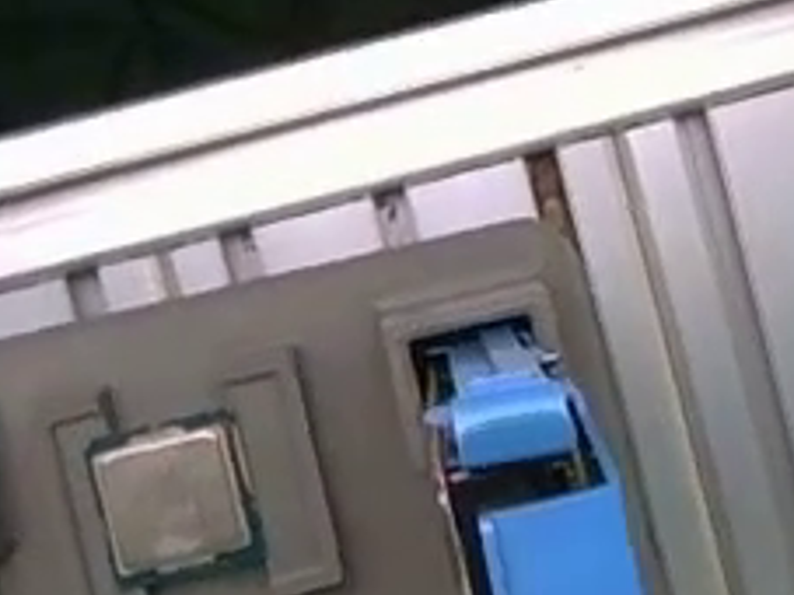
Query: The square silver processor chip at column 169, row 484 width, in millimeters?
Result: Somewhere near 32 millimeters.
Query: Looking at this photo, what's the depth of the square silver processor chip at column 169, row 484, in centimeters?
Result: Estimated at 32.9 centimeters.
